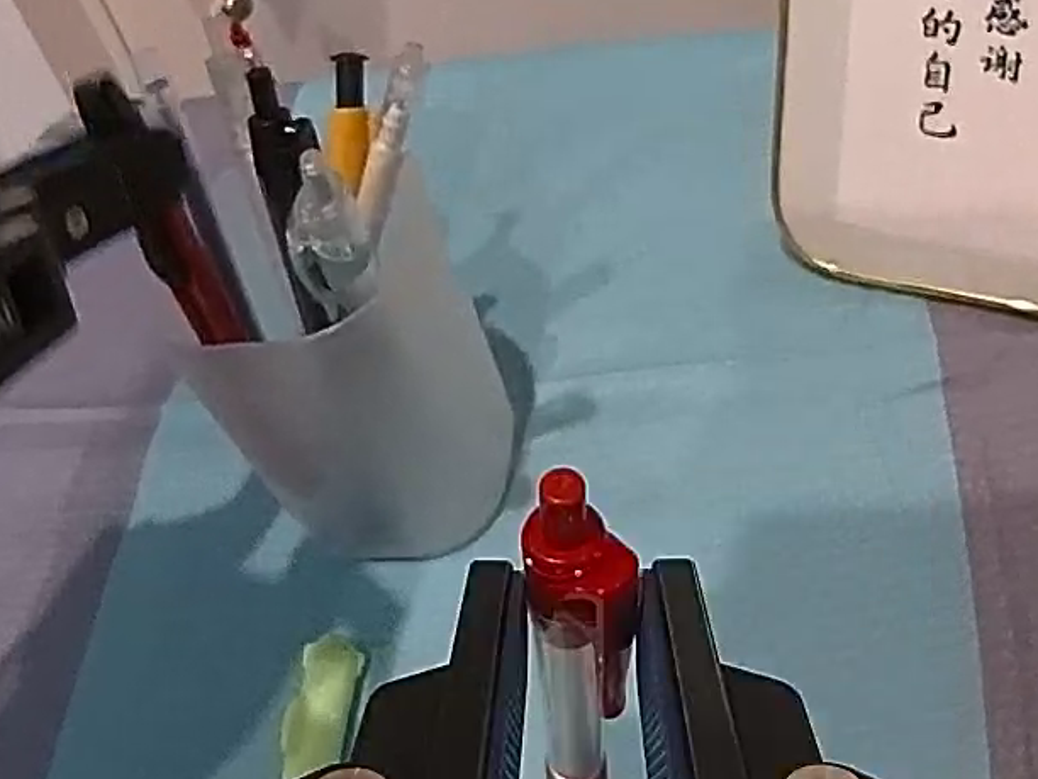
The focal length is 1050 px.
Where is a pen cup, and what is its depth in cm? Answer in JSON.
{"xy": [373, 421], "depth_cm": 24.1}
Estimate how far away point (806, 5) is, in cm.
29.1
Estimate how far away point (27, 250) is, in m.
0.142
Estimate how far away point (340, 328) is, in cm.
21.8
